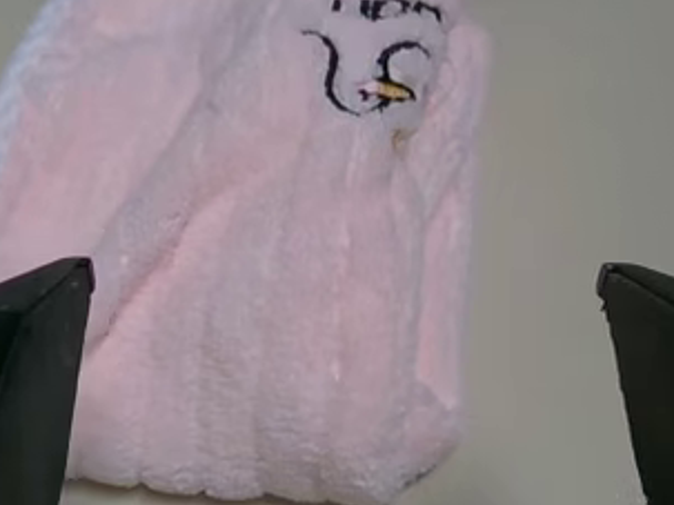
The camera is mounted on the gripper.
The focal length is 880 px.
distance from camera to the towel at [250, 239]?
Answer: 19.0 cm
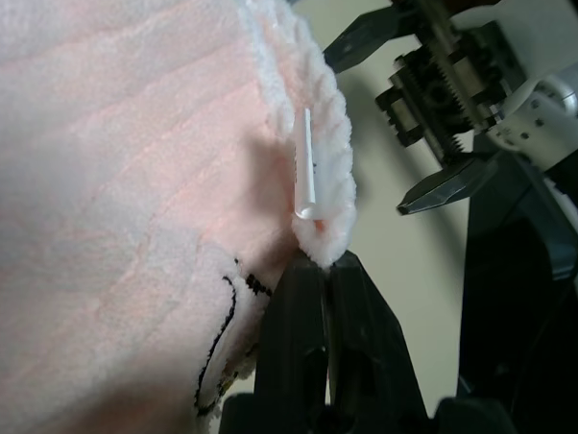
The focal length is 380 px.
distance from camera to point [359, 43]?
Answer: 16.4 cm
